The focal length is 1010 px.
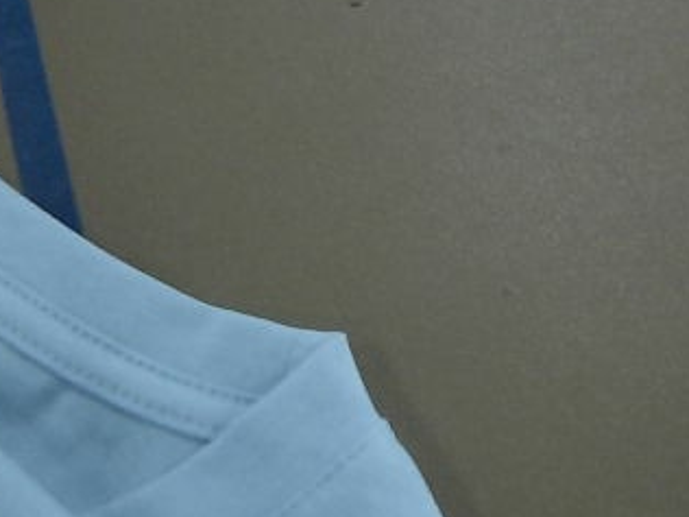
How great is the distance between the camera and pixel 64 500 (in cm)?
18.7

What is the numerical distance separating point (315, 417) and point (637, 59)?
103 millimetres

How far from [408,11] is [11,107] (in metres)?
0.089

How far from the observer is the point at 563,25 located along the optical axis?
0.718 ft

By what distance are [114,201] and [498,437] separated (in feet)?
0.306

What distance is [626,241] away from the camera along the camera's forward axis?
0.193 meters

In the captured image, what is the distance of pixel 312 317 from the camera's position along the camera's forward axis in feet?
0.643

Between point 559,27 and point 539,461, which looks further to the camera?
point 559,27

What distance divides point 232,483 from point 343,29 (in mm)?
104

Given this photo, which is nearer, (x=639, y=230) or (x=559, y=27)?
(x=639, y=230)

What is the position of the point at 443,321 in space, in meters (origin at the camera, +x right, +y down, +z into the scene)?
(0.019, 0.012, 0.191)

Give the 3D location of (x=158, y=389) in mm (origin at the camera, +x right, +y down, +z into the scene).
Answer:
(-35, 25, 193)

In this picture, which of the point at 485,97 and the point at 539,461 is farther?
the point at 485,97

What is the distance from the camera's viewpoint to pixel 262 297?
0.655ft

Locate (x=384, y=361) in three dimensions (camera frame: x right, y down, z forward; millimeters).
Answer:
(8, 19, 190)

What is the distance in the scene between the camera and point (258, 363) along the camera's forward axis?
0.193 m

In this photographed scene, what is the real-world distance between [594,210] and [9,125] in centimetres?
12.6

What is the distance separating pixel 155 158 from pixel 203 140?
0.011 meters

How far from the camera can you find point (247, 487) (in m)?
0.179

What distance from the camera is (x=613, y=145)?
0.204 metres

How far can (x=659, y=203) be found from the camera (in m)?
0.196
